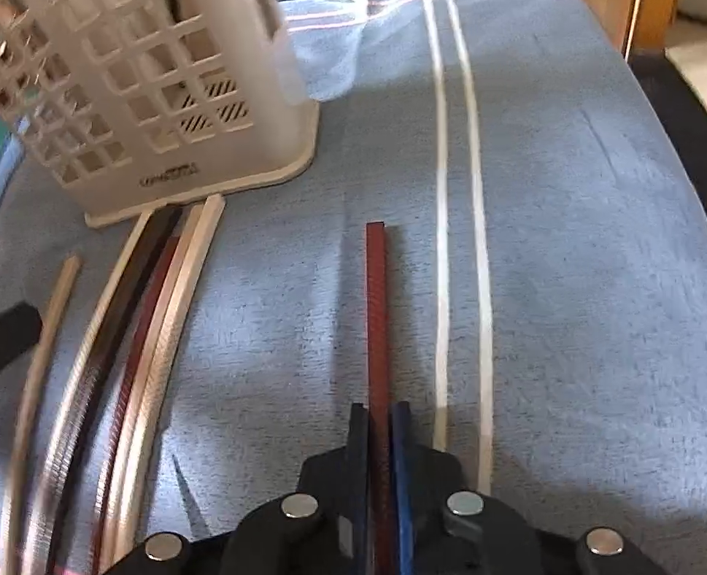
Distance of the red chopstick at (375, 298) from the lens? Roughly is fine.
Estimated at 6 inches.
Which is farther away in this picture, the spot at (77, 466) or the spot at (533, 405)?
The spot at (77, 466) sits farther back.
Looking at this photo, is the spot at (241, 507) farther from the camera than the spot at (696, 25)? Write 1 for yes and 0 for no.
0
